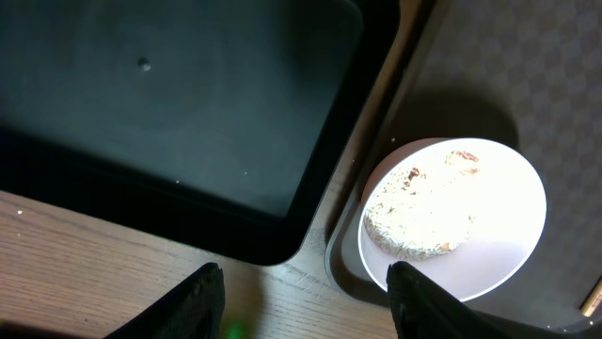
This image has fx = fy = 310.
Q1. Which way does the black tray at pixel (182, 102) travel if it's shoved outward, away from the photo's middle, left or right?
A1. left

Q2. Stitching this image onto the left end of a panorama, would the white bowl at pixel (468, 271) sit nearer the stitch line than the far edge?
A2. yes

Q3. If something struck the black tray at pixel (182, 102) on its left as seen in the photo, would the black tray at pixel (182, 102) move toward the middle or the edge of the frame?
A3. the middle

